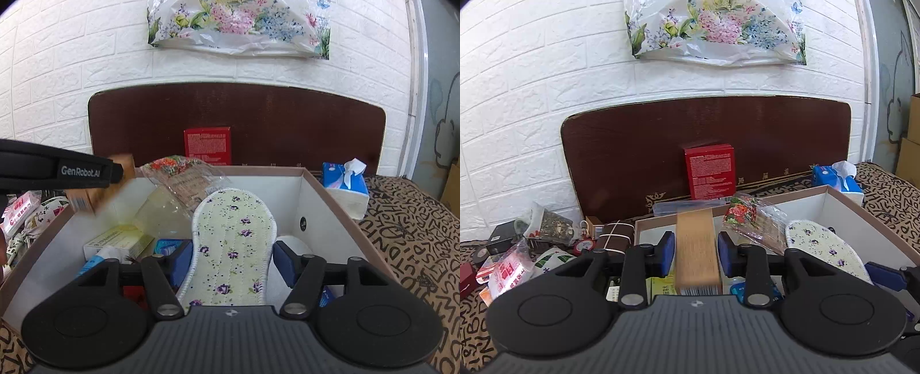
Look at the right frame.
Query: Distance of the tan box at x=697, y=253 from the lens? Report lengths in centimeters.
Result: 12.4
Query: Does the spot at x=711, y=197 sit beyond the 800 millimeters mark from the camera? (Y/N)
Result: N
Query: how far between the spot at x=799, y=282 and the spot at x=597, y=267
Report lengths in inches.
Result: 3.1
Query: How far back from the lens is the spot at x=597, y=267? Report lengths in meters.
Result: 0.080
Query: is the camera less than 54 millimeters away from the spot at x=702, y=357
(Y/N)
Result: Y
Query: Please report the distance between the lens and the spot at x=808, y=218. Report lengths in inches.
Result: 11.6
